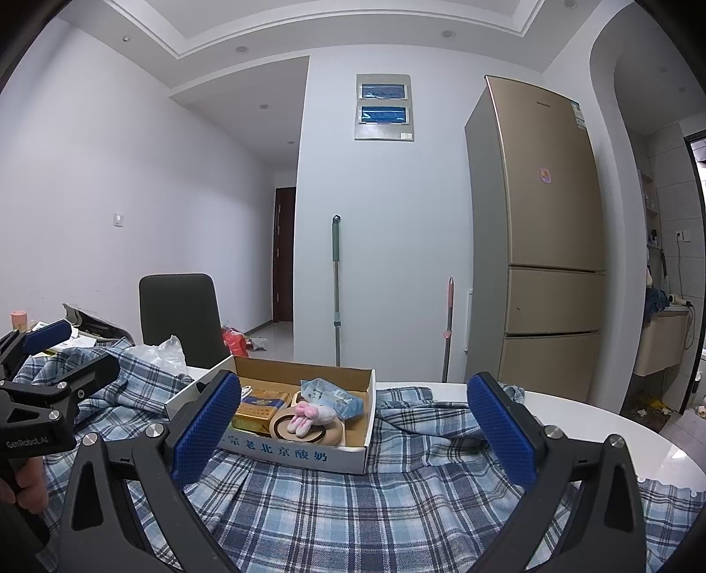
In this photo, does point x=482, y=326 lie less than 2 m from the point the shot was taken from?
yes

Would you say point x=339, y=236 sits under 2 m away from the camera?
yes

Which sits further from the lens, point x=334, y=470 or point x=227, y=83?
point x=227, y=83

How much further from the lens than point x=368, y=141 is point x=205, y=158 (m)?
around 0.87 m

